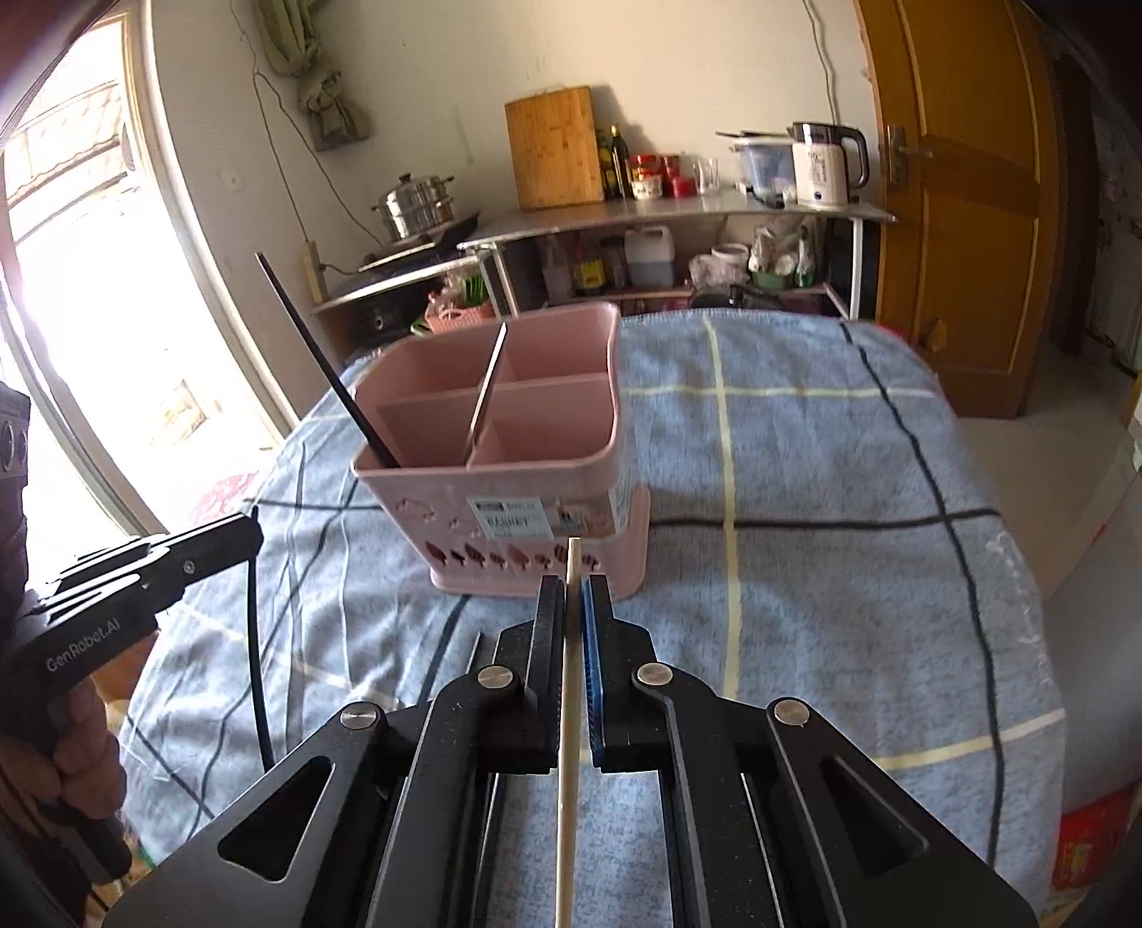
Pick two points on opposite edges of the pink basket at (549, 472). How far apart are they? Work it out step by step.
Actual size ≈ 16.9 cm
Edges: (475, 326), (520, 595)
Size in pixels = √((520 - 475)² + (595 - 326)²) = 273 px
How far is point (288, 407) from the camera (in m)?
1.306
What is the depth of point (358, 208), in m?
1.400
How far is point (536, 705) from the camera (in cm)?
7.4
